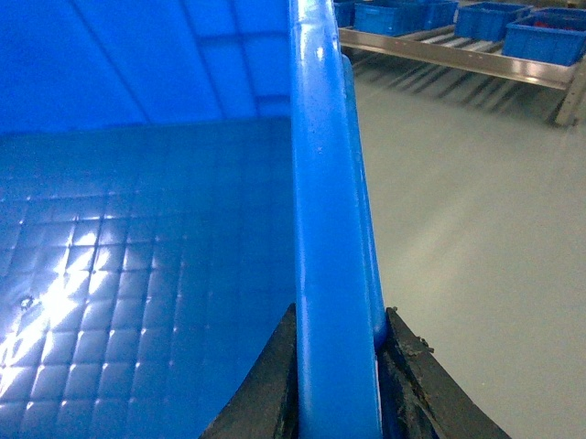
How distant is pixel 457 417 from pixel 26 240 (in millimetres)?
312

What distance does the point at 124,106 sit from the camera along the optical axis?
29.0 cm

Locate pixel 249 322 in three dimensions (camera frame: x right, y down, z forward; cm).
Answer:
(-3.1, 5.9, 23.0)

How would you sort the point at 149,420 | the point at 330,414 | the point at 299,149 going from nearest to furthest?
the point at 330,414
the point at 299,149
the point at 149,420

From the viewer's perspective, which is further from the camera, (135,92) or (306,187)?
(135,92)

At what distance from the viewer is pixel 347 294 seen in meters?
0.078

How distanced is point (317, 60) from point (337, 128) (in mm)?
30

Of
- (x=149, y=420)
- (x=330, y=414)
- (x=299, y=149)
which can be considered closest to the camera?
(x=330, y=414)

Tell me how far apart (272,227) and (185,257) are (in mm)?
64

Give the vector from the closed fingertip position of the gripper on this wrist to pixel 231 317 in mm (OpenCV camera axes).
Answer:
(-52, 34, 131)

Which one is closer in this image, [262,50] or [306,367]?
[306,367]

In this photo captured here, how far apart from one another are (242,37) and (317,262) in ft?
0.655

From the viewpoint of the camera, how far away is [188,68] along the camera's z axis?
255 millimetres

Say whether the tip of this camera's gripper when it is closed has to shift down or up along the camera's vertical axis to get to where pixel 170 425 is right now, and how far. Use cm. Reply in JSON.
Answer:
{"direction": "down", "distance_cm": 8.9}

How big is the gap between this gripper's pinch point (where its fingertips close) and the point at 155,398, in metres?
0.166

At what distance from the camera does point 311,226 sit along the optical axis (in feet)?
0.276

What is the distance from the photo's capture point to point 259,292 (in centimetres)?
23.8

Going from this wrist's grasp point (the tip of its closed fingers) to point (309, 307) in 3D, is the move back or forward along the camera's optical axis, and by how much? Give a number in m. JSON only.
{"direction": "back", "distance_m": 0.024}

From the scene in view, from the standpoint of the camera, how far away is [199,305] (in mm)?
239

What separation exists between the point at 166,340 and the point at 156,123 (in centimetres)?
17.9

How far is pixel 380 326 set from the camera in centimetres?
8.1

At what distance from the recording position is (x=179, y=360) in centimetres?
22.4

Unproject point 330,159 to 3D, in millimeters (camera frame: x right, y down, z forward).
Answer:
(8, -17, 92)

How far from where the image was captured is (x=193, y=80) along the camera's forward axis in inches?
10.45

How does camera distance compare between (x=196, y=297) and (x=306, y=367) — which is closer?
(x=306, y=367)

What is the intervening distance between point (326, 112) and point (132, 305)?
0.203m

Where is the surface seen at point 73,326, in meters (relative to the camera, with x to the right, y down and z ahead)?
(-0.147, 0.064, 0.241)
